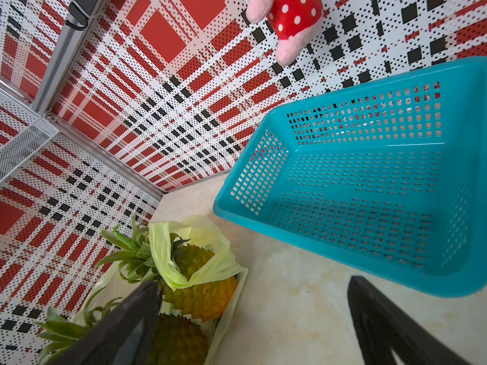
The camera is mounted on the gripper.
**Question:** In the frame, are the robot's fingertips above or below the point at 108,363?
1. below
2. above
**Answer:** 2

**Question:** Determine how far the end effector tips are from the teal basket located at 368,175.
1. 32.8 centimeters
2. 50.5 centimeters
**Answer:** 1

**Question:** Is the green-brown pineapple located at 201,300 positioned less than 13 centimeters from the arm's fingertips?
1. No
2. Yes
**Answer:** 1

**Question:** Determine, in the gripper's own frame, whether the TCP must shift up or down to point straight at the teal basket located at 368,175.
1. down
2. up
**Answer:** 1

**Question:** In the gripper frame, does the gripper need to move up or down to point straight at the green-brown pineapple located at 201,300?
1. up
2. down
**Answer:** 2

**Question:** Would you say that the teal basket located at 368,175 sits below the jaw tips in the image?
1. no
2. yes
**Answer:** 1

